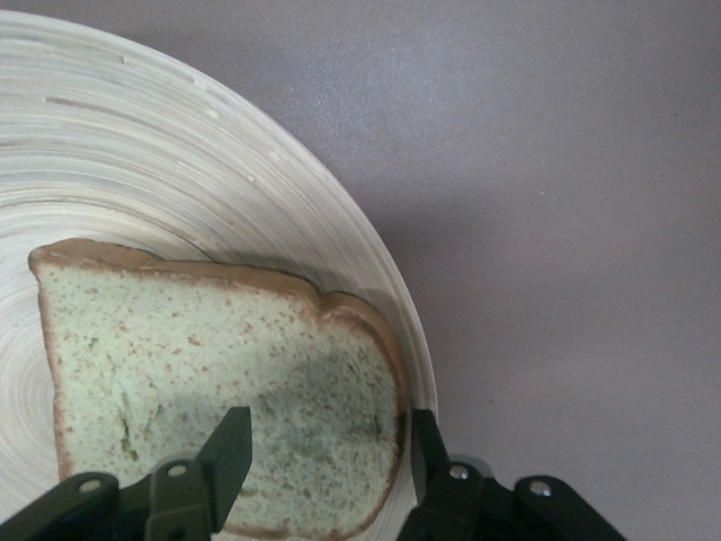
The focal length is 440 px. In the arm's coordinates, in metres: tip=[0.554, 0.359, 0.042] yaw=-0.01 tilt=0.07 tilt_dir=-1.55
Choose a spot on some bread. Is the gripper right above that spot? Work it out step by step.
Bread: at (159, 344)
Spot straight below the gripper: (334, 431)
Error right in the image ≈ -0.063 m
Error up in the image ≈ 0.034 m
Image right, in the arm's axes = (cos(yaw), sin(yaw)) = (cos(-0.01), sin(-0.01)) = (1.000, -0.010)
Image up, in the arm's axes = (-sin(yaw), cos(yaw)) = (0.010, 1.000)
Move = error right · image right + error up · image up = -0.063 · (1.000, -0.010) + 0.034 · (0.010, 1.000) = (-0.063, 0.035) m
Goal = tip + move = (0.554, 0.359) + (-0.063, 0.035) = (0.491, 0.394) m
Distance to move = √((-0.063)² + 0.035²) = 0.072 m
Lined up (within 0.02 m)? 0.072 ≥ 0.02, so no
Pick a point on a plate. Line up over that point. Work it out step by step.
Plate: at (128, 149)
Spot straight below the gripper: (334, 431)
Error right in the image ≈ -0.071 m
Error up in the image ≈ 0.105 m
Image right, in the arm's axes = (cos(yaw), sin(yaw)) = (cos(-0.01), sin(-0.01)) = (1.000, -0.010)
Image up, in the arm's axes = (-sin(yaw), cos(yaw)) = (0.010, 1.000)
Move = error right · image right + error up · image up = -0.071 · (1.000, -0.010) + 0.105 · (0.010, 1.000) = (-0.070, 0.106) m
Goal = tip + move = (0.554, 0.359) + (-0.070, 0.106) = (0.484, 0.465) m
Distance to move = √((-0.070)² + 0.106²) = 0.127 m
Lined up already (within 0.02 m)? 0.127 ≥ 0.02, so no
